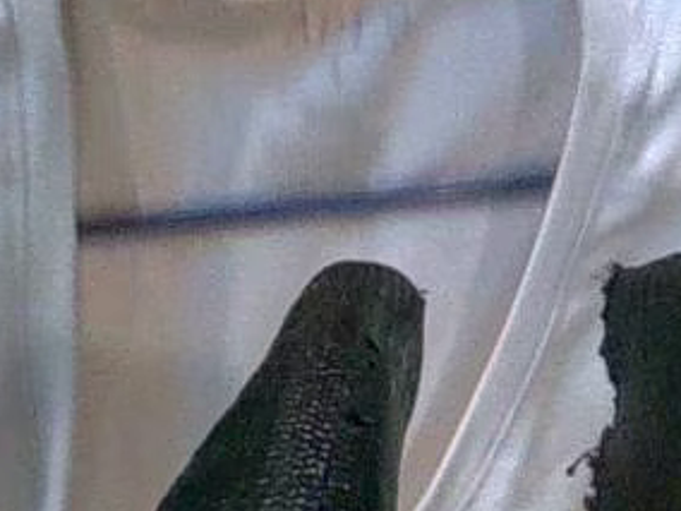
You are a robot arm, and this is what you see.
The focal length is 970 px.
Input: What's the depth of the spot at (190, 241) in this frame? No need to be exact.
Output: 259 mm.
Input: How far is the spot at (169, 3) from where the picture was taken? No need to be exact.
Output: 234 mm.
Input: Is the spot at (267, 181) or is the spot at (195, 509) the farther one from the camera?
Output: The spot at (267, 181).
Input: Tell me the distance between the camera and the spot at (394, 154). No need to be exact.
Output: 259 mm.
